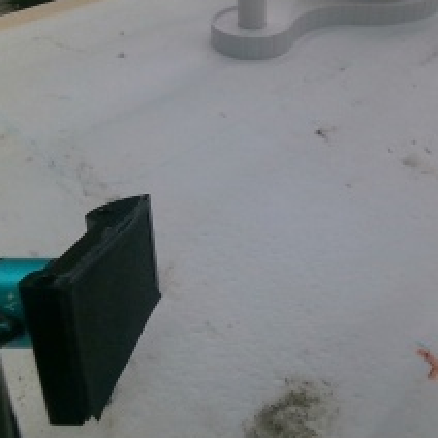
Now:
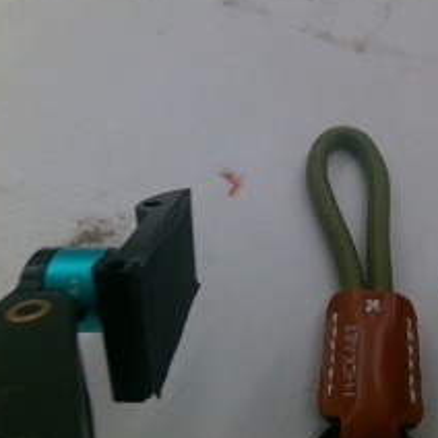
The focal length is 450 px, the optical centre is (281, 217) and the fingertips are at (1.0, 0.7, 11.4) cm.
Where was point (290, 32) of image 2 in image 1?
out of view
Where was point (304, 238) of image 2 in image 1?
out of view
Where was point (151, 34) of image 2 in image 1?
[339, 185]
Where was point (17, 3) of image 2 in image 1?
[219, 135]
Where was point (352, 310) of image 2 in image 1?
out of view
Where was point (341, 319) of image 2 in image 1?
out of view
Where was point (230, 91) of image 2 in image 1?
[419, 259]
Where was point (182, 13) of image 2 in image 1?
[366, 167]
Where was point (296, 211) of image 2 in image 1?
out of view
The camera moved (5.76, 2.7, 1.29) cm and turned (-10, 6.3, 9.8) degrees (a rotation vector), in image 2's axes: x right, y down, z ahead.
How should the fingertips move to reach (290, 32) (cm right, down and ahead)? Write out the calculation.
Same point in image 1: out of view, so can't triangulate
Estimated depth: about 20.7 cm
Right of the camera = (x - centre x) * depth / focal length = (290 - 281) * 20.7 / 450 = 0.4 cm
Down from the camera = (y - centre y) * depth / focal length = (32 - 217) * 20.7 / 450 = -8.5 cm
Offset = (right, down, depth) - fingertips = (0.4, -8.5, 20.7) - (1.0, 0.7, 11.4) = (-0.6, -9.2, 9.3) cm
Between the fingers? no
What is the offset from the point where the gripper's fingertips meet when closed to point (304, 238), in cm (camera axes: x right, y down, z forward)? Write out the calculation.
Same point in image 1: out of view, so can't triangulate
Estimated depth: about 14.5 cm
Right of the camera = (x - centre x) * depth / focal length = (304 - 281) * 14.5 / 450 = 0.7 cm
Down from the camera = (y - centre y) * depth / focal length = (238 - 217) * 14.5 / 450 = 0.7 cm
Offset = (right, down, depth) - fingertips = (0.7, 0.7, 14.5) - (1.0, 0.7, 11.4) = (-0.3, 0.0, 3.1) cm
Between the fingers? no
